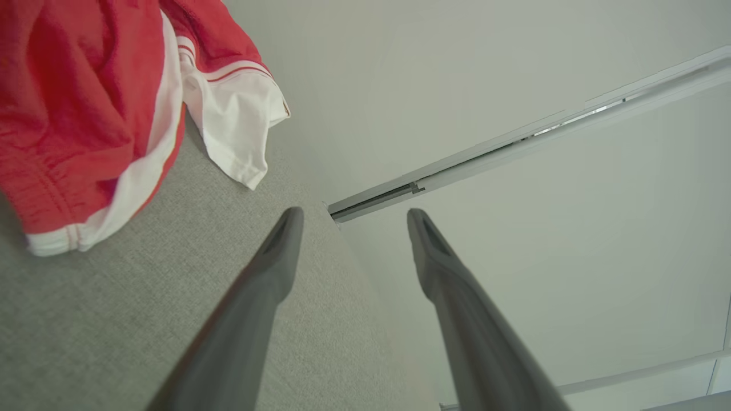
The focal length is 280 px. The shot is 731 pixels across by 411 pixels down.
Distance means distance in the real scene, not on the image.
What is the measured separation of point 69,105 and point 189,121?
113 mm

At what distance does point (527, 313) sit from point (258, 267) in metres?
1.073

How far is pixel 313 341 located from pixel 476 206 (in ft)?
1.992

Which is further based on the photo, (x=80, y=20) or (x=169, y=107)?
(x=169, y=107)

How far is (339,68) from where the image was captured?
2.030 feet

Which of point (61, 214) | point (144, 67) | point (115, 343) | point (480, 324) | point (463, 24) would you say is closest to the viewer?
point (480, 324)

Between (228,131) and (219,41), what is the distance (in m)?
0.087

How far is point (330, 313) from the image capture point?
0.326 m

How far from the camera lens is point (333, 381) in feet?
0.926

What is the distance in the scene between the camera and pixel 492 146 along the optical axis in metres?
0.681

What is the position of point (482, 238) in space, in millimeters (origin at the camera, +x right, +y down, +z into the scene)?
(339, 118, 800)

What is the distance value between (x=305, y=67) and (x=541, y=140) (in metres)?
0.578

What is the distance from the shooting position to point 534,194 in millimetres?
728

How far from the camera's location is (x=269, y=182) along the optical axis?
314mm

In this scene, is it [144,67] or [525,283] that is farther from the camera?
[525,283]

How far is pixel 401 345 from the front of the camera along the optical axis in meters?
0.518

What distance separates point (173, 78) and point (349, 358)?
12.90 inches

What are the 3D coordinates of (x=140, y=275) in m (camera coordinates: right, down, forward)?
(-0.130, 0.045, 0.158)

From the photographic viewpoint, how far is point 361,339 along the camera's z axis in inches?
14.68

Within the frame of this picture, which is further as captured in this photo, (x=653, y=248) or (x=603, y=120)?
(x=653, y=248)

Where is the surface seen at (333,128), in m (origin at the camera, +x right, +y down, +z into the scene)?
(-0.076, -0.170, 0.681)

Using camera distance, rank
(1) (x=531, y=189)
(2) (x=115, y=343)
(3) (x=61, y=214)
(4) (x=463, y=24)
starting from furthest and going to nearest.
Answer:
(1) (x=531, y=189) → (4) (x=463, y=24) → (2) (x=115, y=343) → (3) (x=61, y=214)

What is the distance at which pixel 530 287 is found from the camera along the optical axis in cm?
86.4
